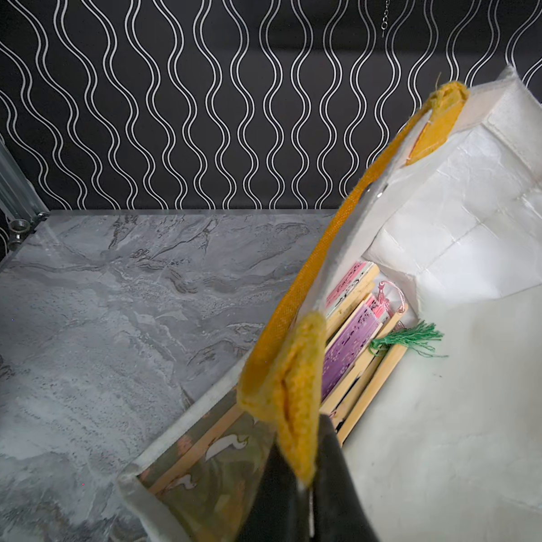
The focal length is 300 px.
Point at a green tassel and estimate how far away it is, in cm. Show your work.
Pixel: (416, 337)
Edges: (376, 338), (441, 338)
Apparent size = 441 − 376 = 65 px
Real size ≈ 6.5 cm
Depth = focal length × real size / apparent size = 300 × 6.5 / 65 = 30.0 cm
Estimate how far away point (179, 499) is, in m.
0.240
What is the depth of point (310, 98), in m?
0.424
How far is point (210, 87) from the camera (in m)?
0.411
